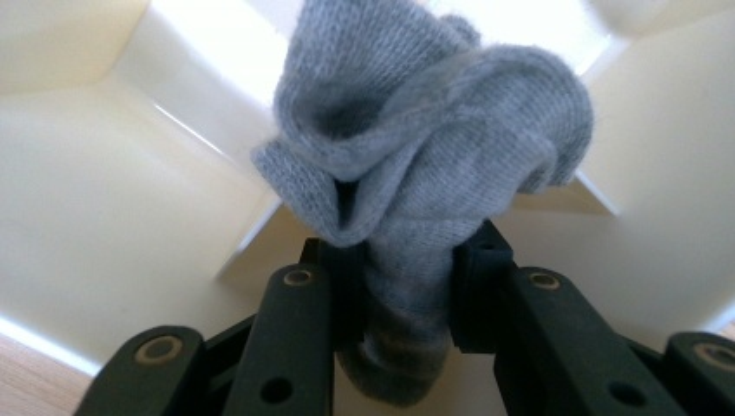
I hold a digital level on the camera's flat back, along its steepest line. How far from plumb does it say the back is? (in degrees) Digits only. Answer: 68
